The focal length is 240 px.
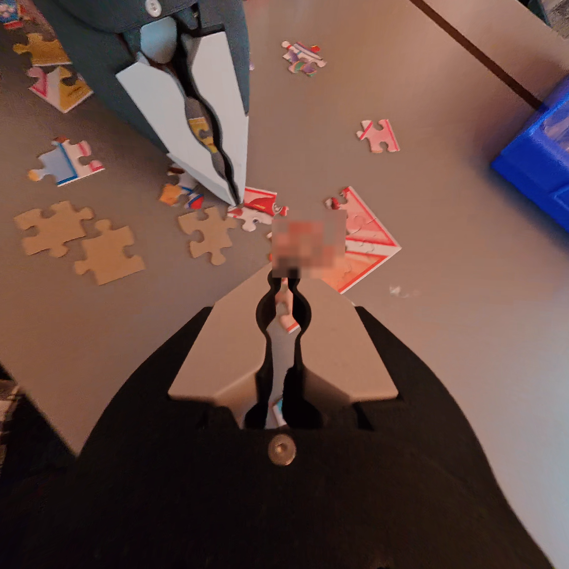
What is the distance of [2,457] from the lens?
0.24 meters

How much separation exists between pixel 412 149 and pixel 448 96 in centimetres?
10.4

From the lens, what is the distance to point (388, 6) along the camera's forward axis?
312 millimetres

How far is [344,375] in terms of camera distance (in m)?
0.07

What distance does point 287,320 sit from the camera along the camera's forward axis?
190mm

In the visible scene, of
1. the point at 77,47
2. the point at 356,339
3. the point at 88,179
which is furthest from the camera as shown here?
the point at 88,179

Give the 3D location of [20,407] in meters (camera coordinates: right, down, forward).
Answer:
(-0.282, 0.132, 0.255)

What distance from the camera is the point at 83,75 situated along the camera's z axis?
0.12 metres

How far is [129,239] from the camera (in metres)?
0.19

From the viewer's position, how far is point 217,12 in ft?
0.40

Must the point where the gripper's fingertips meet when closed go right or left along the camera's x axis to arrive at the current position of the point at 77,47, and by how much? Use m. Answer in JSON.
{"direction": "left", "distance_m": 0.095}

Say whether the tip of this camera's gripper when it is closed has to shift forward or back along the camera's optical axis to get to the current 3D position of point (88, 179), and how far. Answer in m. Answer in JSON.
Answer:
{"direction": "forward", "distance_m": 0.041}

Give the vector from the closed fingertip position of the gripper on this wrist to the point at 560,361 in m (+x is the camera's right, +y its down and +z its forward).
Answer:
(0.252, 0.086, 0.066)

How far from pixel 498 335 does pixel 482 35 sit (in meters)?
0.41

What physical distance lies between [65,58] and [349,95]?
0.902ft

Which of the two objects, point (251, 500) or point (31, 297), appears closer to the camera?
point (251, 500)

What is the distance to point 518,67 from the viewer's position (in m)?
0.32

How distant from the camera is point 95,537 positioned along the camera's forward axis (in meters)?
0.04

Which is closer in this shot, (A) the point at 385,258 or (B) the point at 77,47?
(B) the point at 77,47

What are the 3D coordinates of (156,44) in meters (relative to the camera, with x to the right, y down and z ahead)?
(-0.073, -0.136, 0.135)

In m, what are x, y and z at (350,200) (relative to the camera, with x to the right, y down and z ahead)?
(0.063, -0.081, 0.228)

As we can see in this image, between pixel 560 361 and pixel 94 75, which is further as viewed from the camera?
pixel 560 361

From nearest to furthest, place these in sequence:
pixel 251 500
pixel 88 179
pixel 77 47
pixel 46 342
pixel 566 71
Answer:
pixel 251 500 → pixel 77 47 → pixel 46 342 → pixel 88 179 → pixel 566 71

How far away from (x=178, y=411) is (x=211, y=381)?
10 mm

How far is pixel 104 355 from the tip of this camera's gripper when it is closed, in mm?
141

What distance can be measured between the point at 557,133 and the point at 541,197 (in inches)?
2.49
